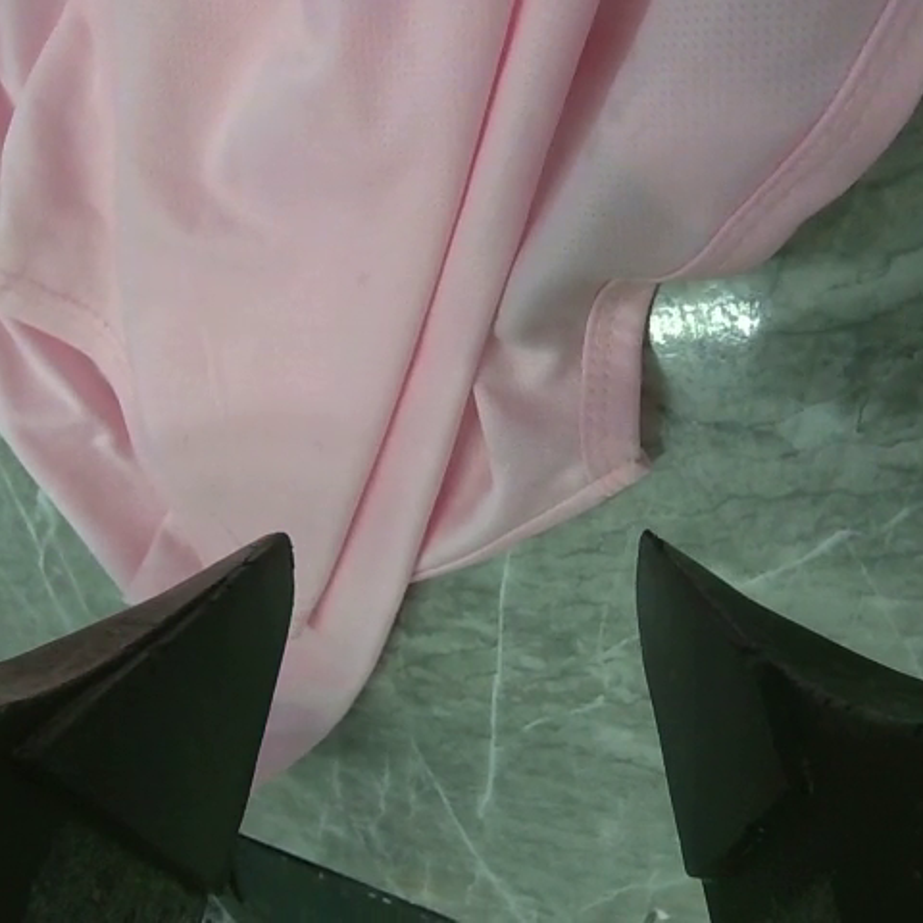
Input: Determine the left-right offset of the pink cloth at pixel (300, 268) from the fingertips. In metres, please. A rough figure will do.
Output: Left: 0.04 m
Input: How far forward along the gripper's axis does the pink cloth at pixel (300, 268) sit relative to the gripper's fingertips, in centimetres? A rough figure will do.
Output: ~7 cm
